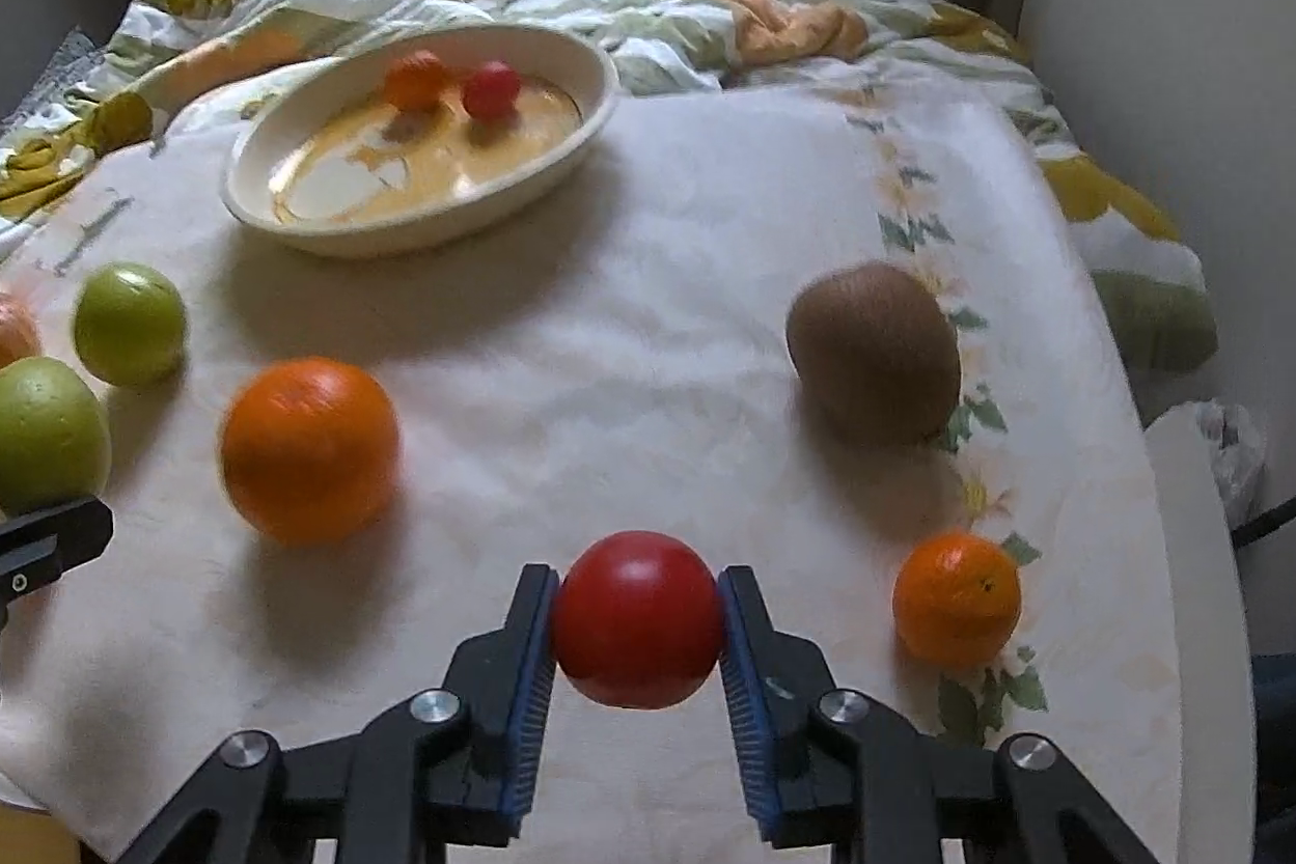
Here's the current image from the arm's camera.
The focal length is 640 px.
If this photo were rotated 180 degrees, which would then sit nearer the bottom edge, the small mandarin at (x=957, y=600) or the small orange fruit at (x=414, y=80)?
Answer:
The small orange fruit
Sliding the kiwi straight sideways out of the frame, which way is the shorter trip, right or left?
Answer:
Right
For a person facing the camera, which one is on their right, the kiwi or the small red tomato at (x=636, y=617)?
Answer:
The small red tomato
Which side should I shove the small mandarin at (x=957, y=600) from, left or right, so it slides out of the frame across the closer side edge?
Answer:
Left
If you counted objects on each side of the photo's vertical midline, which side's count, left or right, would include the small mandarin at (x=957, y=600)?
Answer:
Right
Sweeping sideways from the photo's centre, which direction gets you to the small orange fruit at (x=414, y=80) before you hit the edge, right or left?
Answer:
Left
